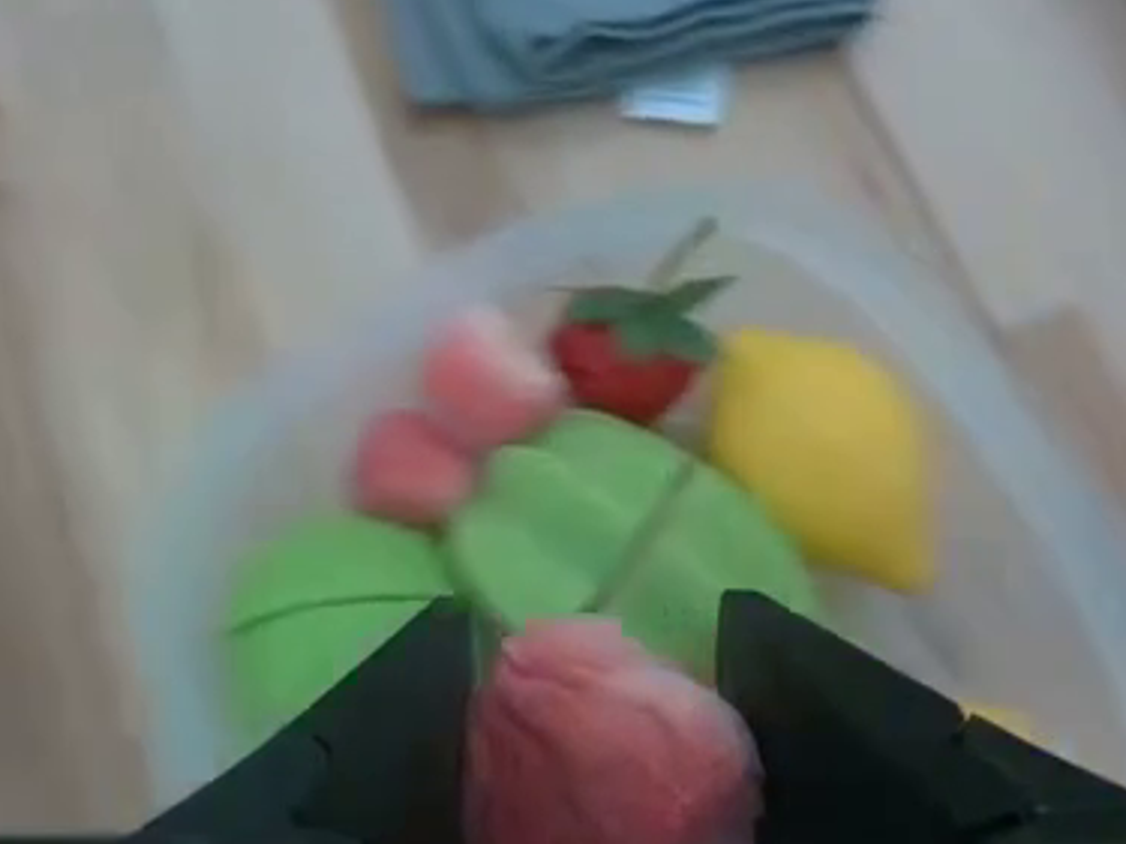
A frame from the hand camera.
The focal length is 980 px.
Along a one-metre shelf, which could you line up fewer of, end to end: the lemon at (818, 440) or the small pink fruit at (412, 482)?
the lemon
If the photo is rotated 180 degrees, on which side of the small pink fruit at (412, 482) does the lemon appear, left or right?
left
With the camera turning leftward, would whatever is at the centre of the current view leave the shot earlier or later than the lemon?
later
